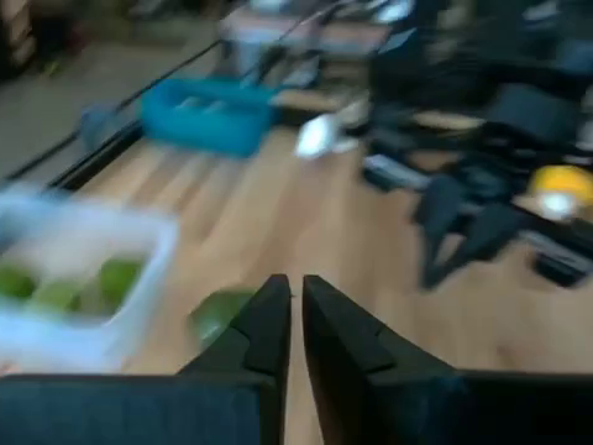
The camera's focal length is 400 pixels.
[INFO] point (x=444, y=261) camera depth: 0.29 m
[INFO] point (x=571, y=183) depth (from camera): 0.53 m
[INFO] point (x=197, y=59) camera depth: 3.69 m
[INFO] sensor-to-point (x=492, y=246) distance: 0.28 m
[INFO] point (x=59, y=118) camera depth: 2.55 m
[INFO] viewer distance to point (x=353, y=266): 0.41 m
